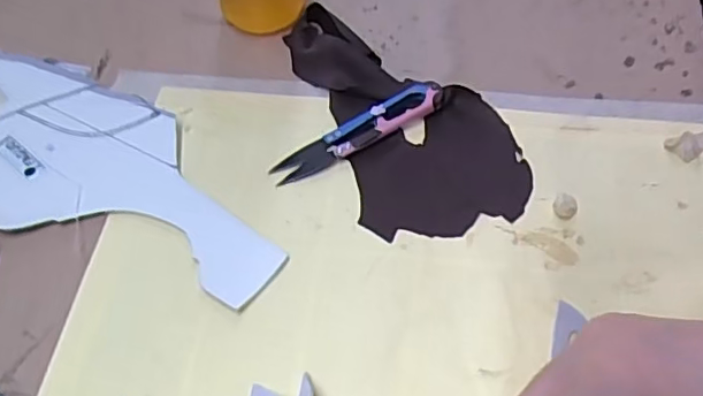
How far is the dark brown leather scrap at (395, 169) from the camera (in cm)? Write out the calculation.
Endpoints: (318, 3), (419, 234)
Real size ≈ 13.6 cm
Size in the image = √((419 − 318)² + (234 − 3)²) = 252 px
Focal length ≈ 650 px
Depth = focal length × real size ÷ size in the image = 650 × 13.6 ÷ 252 = 35.1 cm
